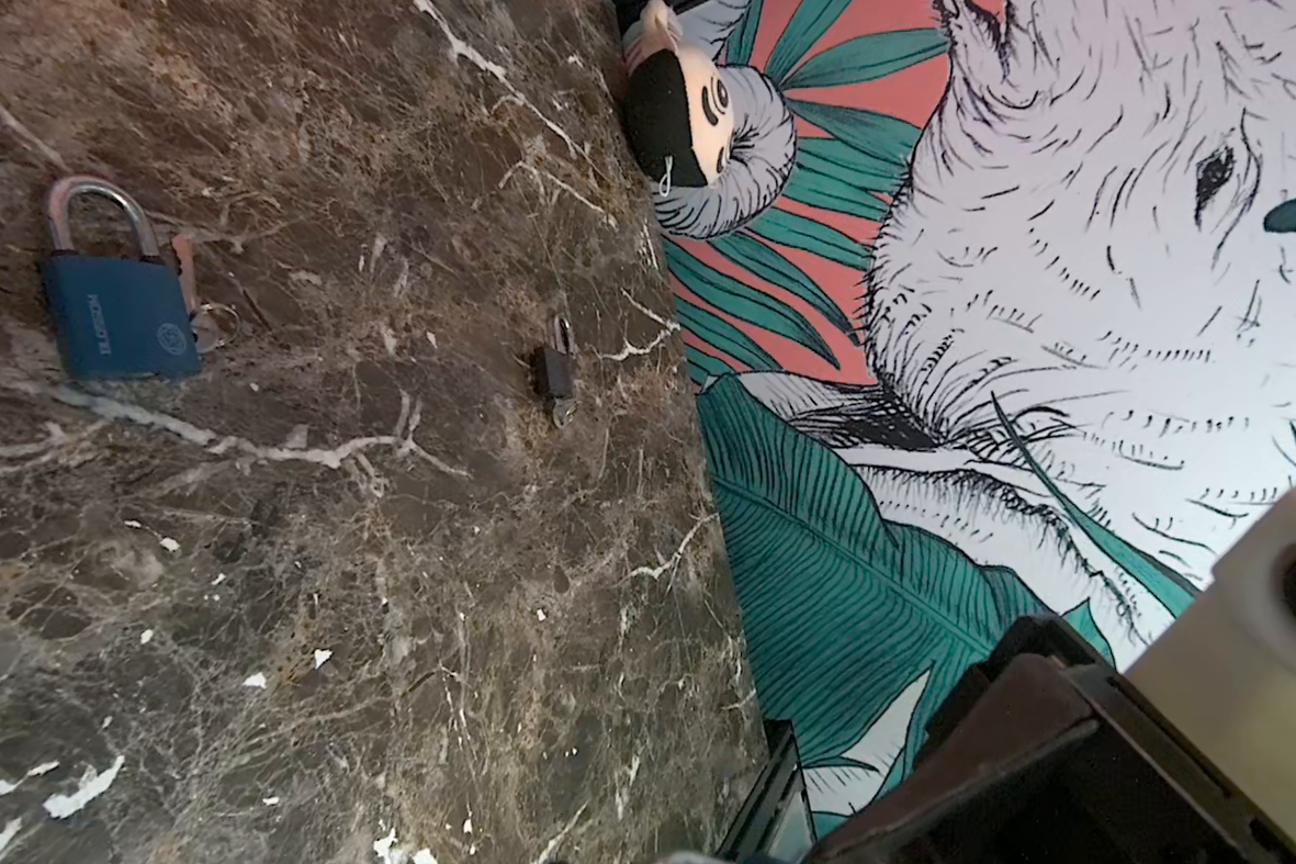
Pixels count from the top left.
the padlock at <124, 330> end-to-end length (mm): 65
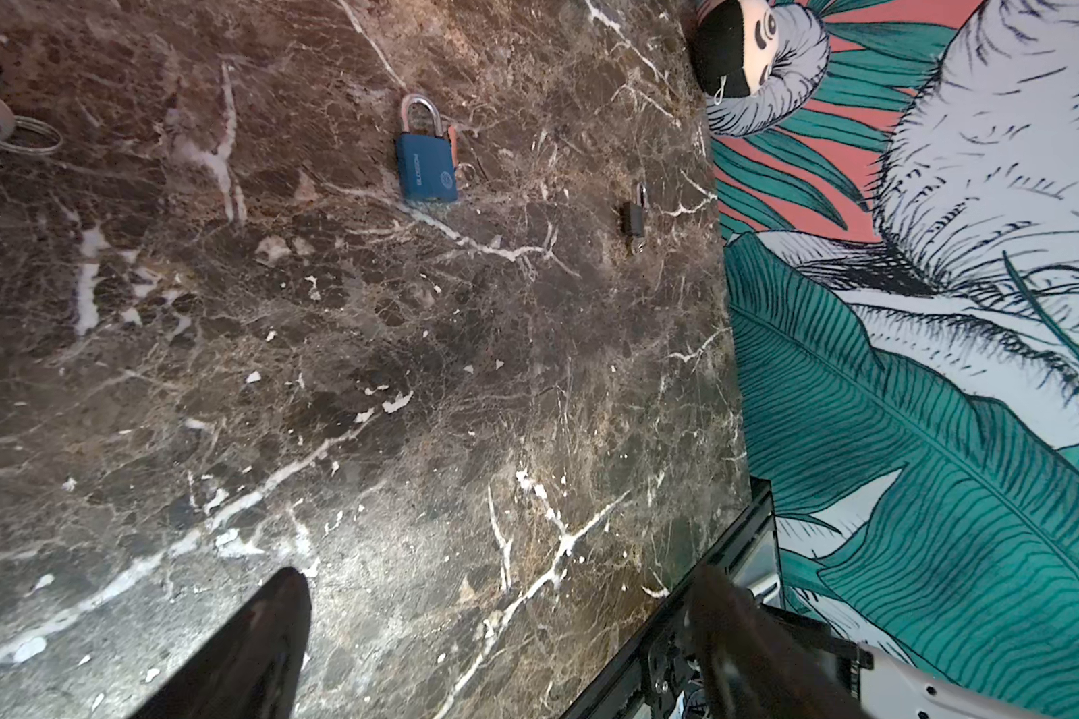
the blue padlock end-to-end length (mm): 71
